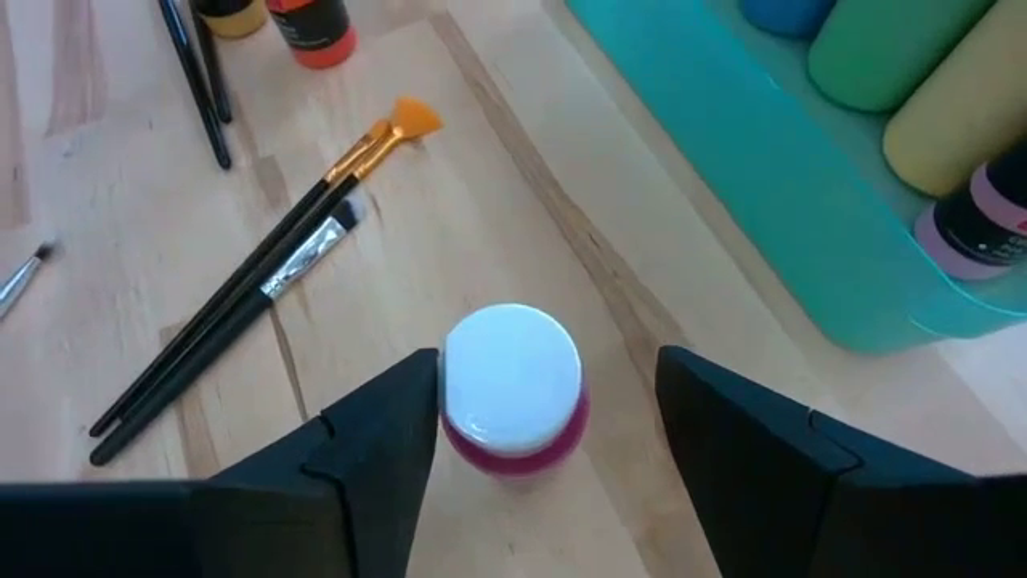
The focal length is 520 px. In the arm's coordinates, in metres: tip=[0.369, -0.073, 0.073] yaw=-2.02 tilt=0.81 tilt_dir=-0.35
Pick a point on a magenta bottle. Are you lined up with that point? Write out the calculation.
Magenta bottle: pixel (514, 394)
Where the gripper would land if lowered vertically: (558, 372)
Error right in the picture ≈ -0.007 m
Error up in the picture ≈ -0.008 m
Picture right, in the arm's axes = (cos(yaw), sin(yaw)) = (cos(-2.02), sin(-2.02)) = (-0.434, -0.901)
Picture up, in the arm's axes = (-sin(yaw), cos(yaw)) = (0.901, -0.434)
Move = error right × picture right + error up × picture up = -0.007 × (-0.434, -0.901) + (-0.008) × (0.901, -0.434) = (-0.004, 0.010) m
Goal = tip + move = (0.369, -0.073) + (-0.004, 0.010) = (0.365, -0.063) m
Distance to move = √((-0.004)² + 0.010²) = 0.011 m
Lined up (within 0.02 m)? 0.011 < 0.02, so yes
